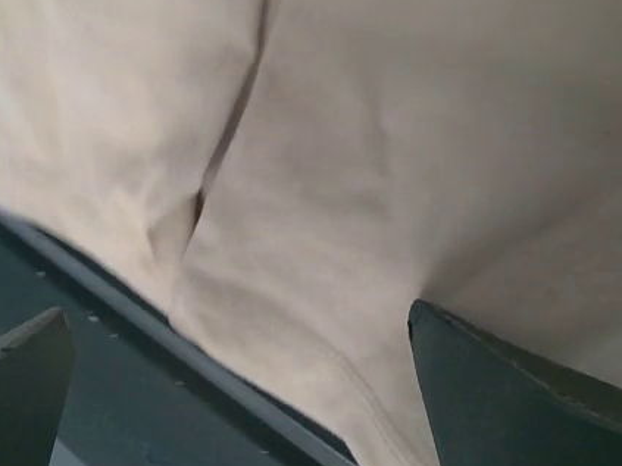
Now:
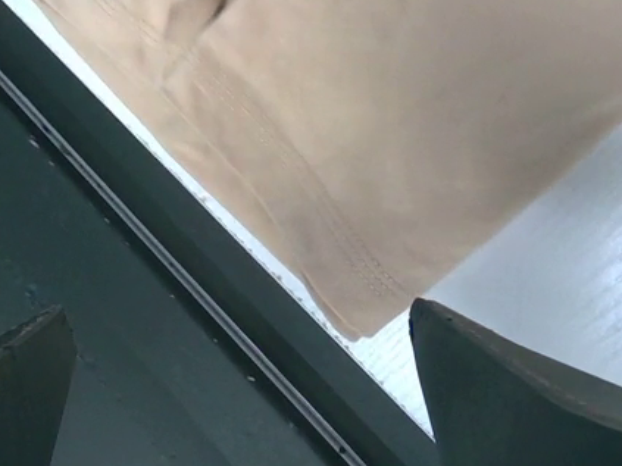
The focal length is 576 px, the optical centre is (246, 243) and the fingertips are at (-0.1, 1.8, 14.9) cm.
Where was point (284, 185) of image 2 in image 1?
[334, 385]
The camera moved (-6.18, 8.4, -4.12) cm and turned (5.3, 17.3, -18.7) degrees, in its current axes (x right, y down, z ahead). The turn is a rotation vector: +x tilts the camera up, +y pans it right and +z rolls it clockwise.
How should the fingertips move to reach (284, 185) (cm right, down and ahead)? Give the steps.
Match in image 1: (334, 385)
Lens distortion: small
Without the rotation = (334, 385) rotated by (-5.3, -17.3, 18.7) degrees = (100, 437)
Disparity in y = 437 - 185 = 252 px
Pixels from centre = 437 - 243 = 194 px
Depth = (focal length × move down - pixels from centre × move ahead) / disparity = (576 × 8.4 - 194 × (-4.12)) / 252 = (4838.4 - (-799.28)) / 252 = 5637.68 / 252 = 22.4 cm
Right of the camera = (x - centre x) × depth / focal length = (284 - 246) × 22.4 / 576 = 1.5 cm
Down from the camera = (y - centre y) × depth / focal length = (185 - 243) × 22.4 / 576 = -2.3 cm
Offset = (right, down, depth) - fingertips = (1.5, -2.3, 22.4) - (-0.1, 1.8, 14.9) = (1.6, -4.1, 7.5) cm
Would closing now pinch that exact spot? no
